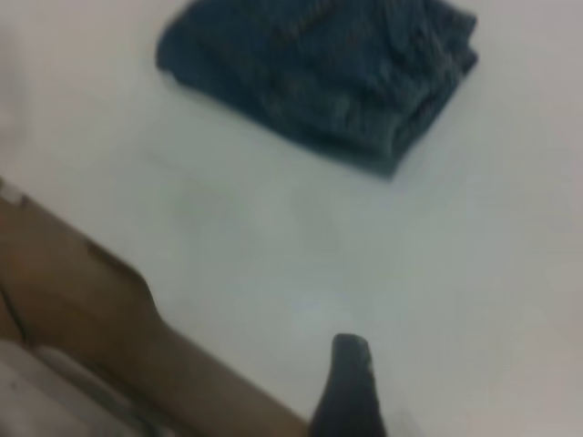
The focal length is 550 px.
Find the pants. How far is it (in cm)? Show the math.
Pixel: (328, 76)
Endpoints: (191, 88), (456, 88)
Size in the image = 456 − 191 = 265 px
Actual size ≈ 25.9 cm
Distance from the camera = focal length × actual size ÷ size in the image = 550 × 25.9 ÷ 265 = 53.8 cm
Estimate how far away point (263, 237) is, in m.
0.511
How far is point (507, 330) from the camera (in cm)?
49.4
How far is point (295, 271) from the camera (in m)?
0.503
